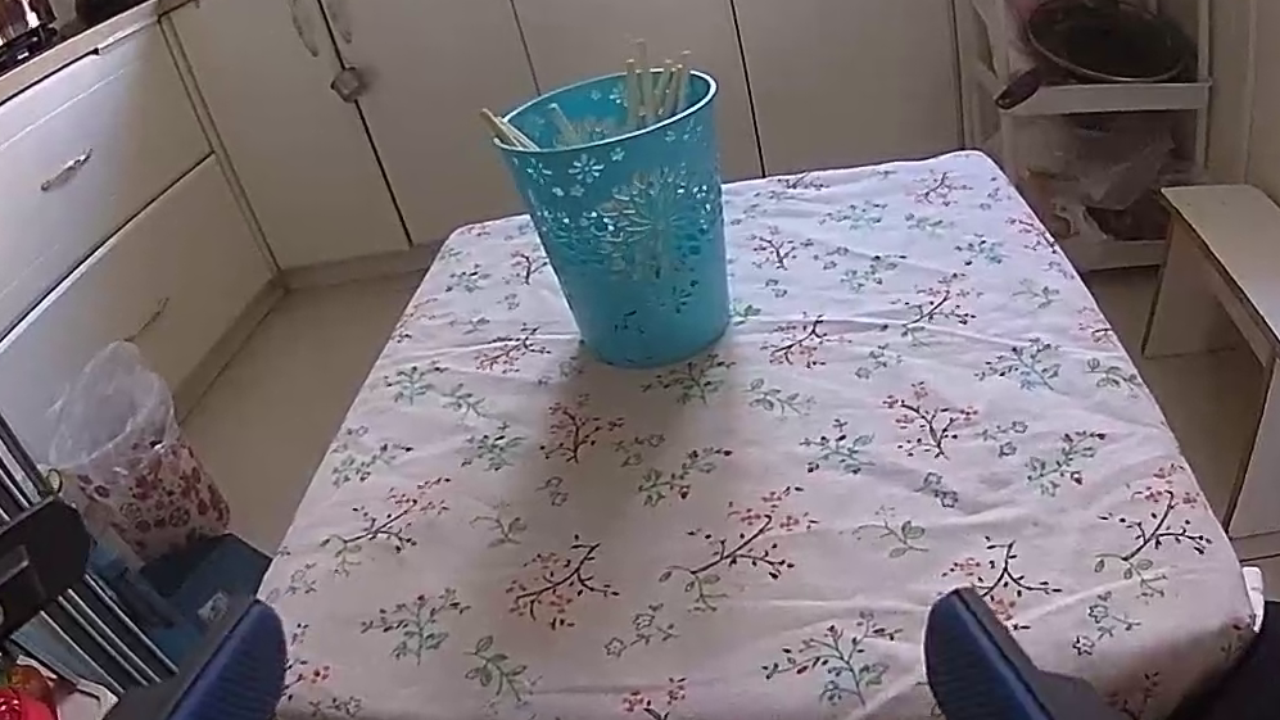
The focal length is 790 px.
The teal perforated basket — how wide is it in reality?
~11.3 cm
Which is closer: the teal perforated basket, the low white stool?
the teal perforated basket
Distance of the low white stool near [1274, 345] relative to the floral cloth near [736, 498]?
~63.9 cm
